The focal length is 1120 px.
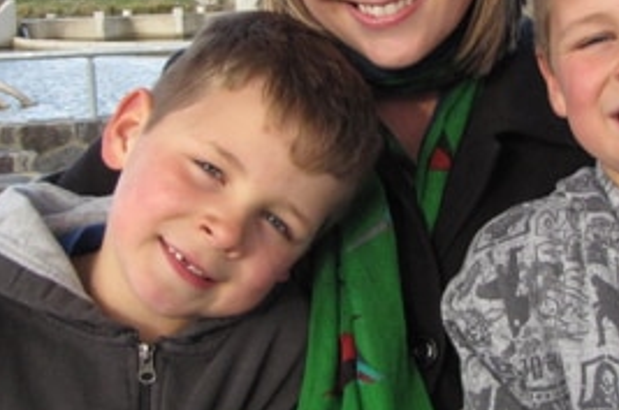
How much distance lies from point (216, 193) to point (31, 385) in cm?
31

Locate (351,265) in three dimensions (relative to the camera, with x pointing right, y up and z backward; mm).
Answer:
(55, -77, -1462)

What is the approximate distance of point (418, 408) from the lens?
1.44m

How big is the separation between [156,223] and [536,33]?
562 mm

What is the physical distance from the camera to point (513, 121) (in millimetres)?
1575

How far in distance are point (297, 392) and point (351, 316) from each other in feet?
0.42

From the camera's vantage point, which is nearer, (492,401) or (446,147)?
(492,401)

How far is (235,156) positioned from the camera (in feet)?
4.62

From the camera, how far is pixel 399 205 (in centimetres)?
155

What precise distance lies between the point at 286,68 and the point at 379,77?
0.23 metres

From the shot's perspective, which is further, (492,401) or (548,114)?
(548,114)

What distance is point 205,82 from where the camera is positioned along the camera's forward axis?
1463 millimetres

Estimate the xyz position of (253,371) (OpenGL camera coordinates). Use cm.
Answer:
(-7, -21, -145)

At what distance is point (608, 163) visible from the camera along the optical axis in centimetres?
135

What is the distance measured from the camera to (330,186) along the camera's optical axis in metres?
1.43

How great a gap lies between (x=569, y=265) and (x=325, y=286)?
325 millimetres

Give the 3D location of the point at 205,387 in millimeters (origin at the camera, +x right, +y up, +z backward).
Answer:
(-127, -225, -1429)

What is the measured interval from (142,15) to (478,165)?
32.6m

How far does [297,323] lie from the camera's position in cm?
150

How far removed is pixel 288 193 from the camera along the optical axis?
4.61 feet
